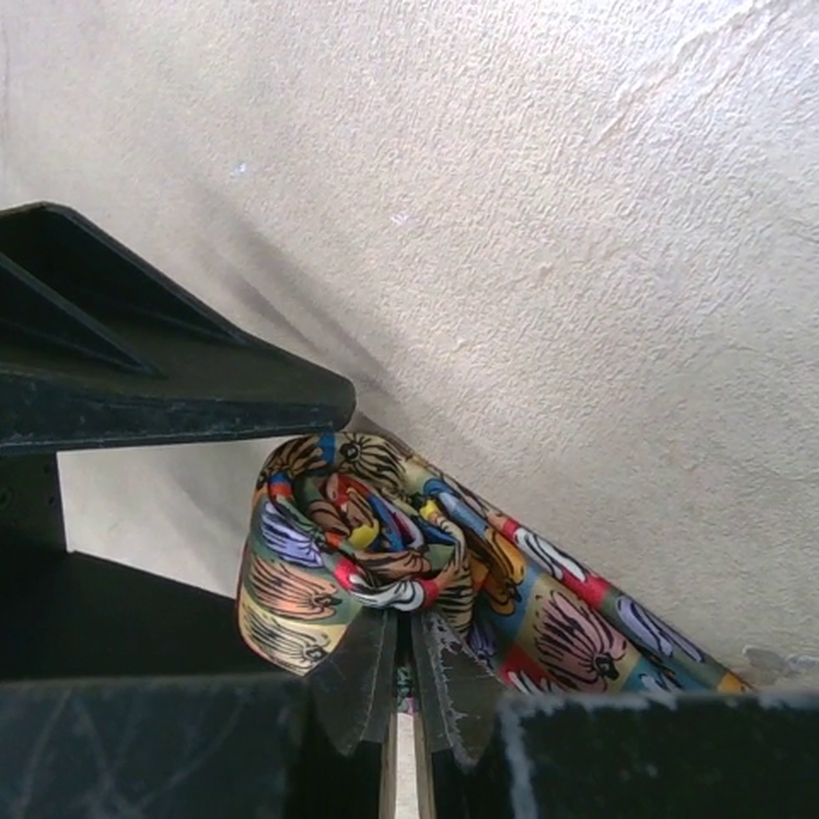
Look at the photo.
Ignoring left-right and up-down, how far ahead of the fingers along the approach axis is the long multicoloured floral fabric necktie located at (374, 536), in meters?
0.009 m
